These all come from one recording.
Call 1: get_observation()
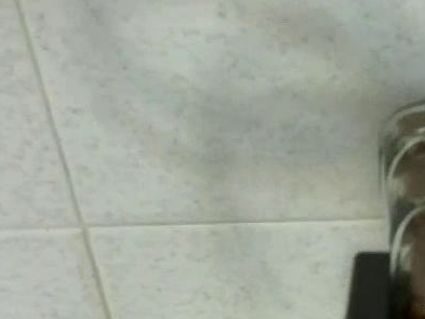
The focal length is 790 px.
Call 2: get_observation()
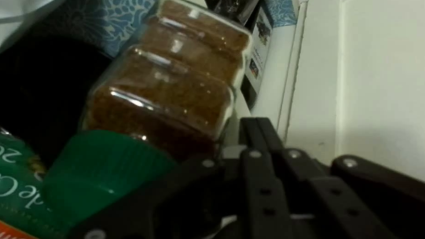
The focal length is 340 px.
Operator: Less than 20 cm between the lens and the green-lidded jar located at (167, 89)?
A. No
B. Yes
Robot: B
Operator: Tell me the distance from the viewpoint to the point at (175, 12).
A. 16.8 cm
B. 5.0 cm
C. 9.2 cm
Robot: A
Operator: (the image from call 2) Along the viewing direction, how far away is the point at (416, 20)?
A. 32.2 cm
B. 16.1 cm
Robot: A
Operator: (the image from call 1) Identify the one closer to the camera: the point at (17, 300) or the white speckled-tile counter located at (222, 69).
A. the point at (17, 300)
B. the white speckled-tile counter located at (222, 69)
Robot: B
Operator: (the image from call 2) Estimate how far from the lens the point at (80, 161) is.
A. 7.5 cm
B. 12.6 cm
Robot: B
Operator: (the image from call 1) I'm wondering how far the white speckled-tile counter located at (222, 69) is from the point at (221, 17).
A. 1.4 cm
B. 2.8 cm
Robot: A
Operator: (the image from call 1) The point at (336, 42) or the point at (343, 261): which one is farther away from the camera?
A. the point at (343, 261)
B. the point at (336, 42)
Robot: A
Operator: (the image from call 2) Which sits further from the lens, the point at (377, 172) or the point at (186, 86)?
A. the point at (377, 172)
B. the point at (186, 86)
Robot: B
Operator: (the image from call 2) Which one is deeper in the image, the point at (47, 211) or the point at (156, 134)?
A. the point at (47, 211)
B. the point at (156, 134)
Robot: A
